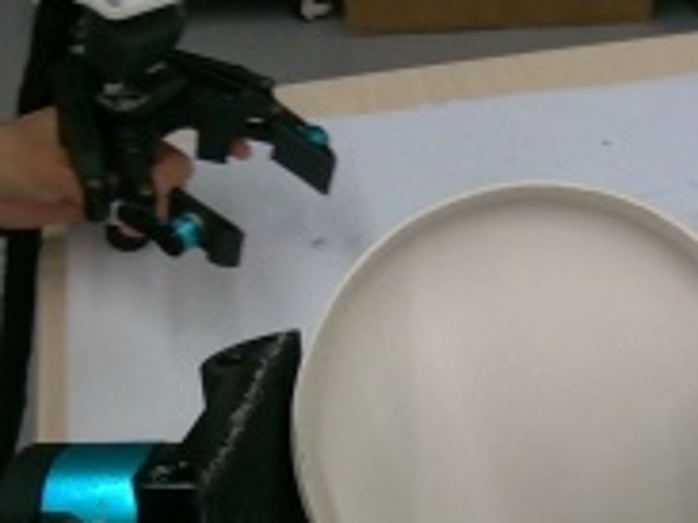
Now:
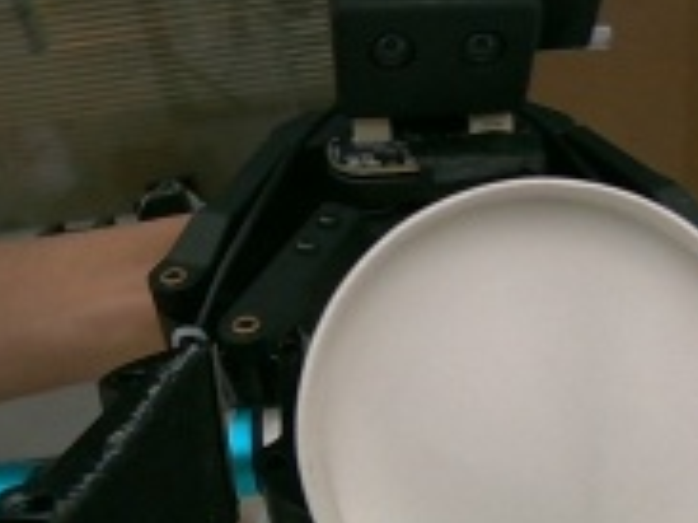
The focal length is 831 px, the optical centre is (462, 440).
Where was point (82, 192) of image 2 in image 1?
out of view
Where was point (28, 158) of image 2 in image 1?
out of view
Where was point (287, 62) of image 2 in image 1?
out of view
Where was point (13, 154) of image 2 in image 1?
out of view
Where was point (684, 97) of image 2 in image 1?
out of view
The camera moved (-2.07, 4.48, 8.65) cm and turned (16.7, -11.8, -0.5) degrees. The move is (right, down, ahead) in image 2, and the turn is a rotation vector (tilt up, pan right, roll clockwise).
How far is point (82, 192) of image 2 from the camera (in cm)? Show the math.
Match in image 1: out of view, so can't triangulate
Depth ≈ 211.6 cm
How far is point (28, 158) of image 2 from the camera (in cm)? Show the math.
Match in image 1: out of view, so can't triangulate
Depth ≈ 203.9 cm
